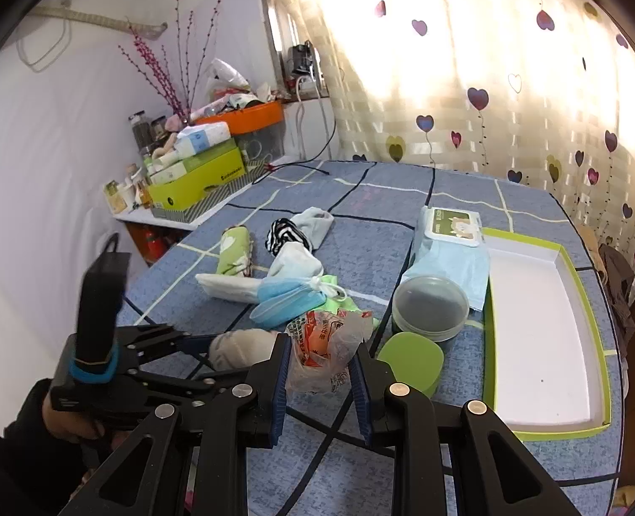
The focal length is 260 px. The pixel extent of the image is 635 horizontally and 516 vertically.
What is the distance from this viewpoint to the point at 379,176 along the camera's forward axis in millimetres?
582

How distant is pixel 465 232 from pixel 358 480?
0.874 feet

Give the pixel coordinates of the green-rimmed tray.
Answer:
[545,324]

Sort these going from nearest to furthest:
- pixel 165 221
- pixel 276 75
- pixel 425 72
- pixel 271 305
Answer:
pixel 271 305
pixel 425 72
pixel 165 221
pixel 276 75

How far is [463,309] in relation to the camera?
0.193m

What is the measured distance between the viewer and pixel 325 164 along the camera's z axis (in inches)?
27.78

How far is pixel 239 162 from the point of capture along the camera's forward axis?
0.752 m

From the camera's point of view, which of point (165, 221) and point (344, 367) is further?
point (165, 221)

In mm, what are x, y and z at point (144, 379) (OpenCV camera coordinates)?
(-123, 84, 139)

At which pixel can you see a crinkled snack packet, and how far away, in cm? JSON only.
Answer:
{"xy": [324, 349], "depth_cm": 10.9}

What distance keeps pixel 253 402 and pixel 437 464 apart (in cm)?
5.7

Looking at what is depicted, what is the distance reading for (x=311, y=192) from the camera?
1.825 ft

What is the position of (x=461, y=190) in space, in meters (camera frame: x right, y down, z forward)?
(0.311, -0.151, 0.487)

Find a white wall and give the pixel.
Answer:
(44, 135)

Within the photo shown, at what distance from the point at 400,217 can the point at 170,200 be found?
55.9 centimetres

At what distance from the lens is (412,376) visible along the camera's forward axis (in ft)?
0.517

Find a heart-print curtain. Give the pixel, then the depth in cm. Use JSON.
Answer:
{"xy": [465, 92], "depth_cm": 50.4}

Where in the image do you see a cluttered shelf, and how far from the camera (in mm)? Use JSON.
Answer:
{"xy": [158, 214], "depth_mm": 646}

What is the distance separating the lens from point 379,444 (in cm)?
6.2

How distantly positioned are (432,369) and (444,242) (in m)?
0.139

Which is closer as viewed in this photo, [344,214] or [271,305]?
[271,305]

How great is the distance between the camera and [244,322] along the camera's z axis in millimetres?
298
